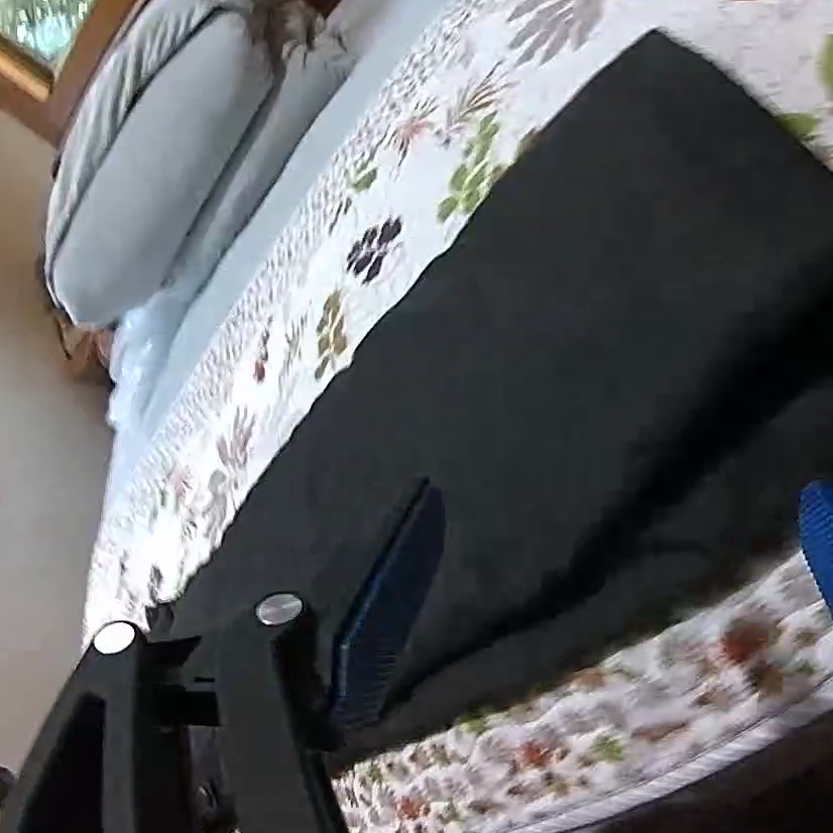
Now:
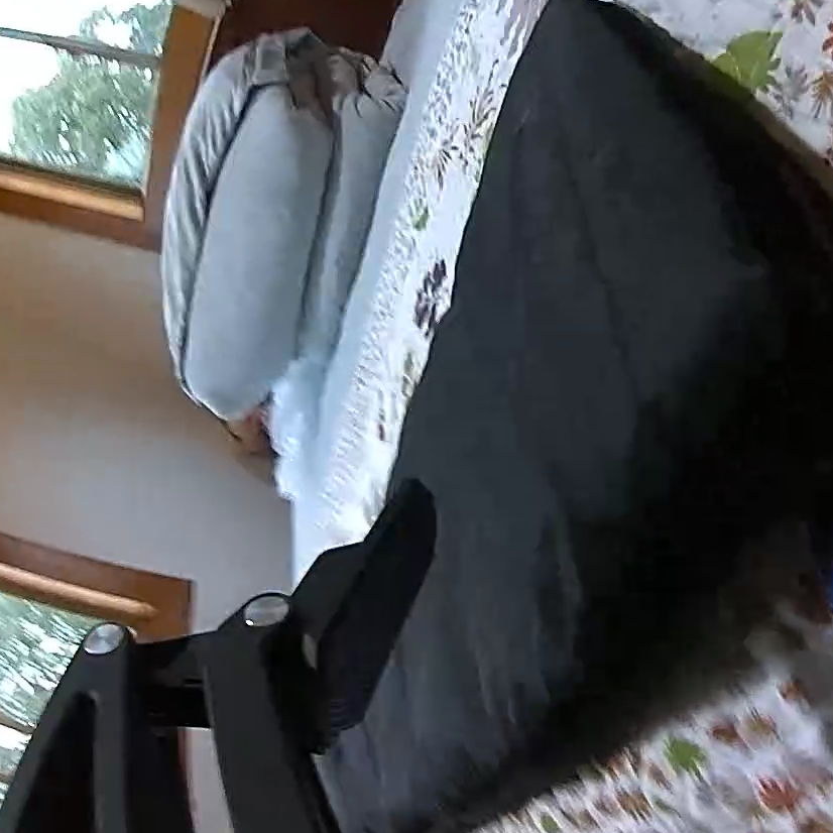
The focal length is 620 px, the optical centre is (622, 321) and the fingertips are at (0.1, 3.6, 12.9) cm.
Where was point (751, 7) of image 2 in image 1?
[803, 98]
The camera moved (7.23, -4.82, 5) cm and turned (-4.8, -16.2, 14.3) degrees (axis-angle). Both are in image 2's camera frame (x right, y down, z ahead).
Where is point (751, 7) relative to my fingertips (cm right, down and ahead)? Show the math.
In image 1: (803, 98)
Lens distortion: significant, but it mostly cancels in the depth
Corrected for the turn = (803, 98) rotated by (4.8, 16.2, -14.3) degrees = (944, -64)
Parallax in x = 944 - 751 = 193 px
Pixels from centre = 944 - 622 = 322 px
Depth = (focal length * move right - pixels from centre * move ahead) / parallax = (620 * 7.23 - 322 * 5) / 193 = (4482.6 - 1610) / 193 = 2872.6 / 193 = 14.9 cm
Right of the camera ≈ 3.5 cm
Down from the camera ≈ -8.5 cm
Offset = (right, down, depth) - fingertips = (3.5, -8.5, 14.9) - (0.1, 3.6, 12.9) = (3.4, -12.1, 2.0) cm
Between the fingers? no
